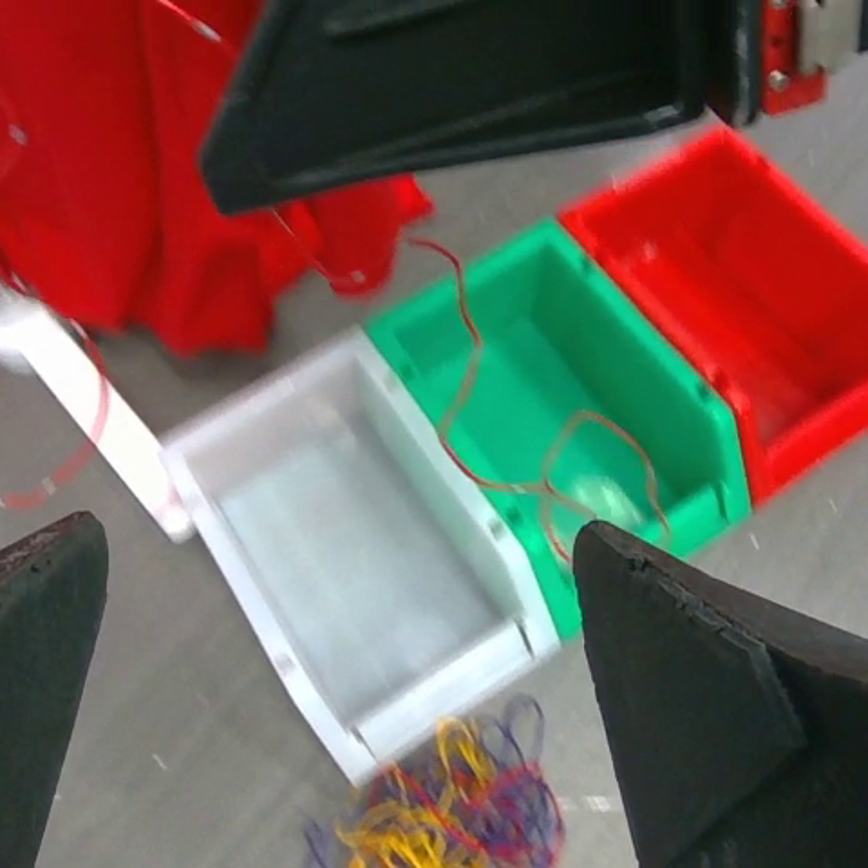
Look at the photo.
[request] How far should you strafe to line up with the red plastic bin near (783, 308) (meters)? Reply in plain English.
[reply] That's 0.258 meters to the right.
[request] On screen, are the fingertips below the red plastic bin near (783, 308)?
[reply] Yes.
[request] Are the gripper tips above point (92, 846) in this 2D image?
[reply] Yes.
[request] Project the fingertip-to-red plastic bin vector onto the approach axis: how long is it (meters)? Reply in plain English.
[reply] Close to 0.270 meters.
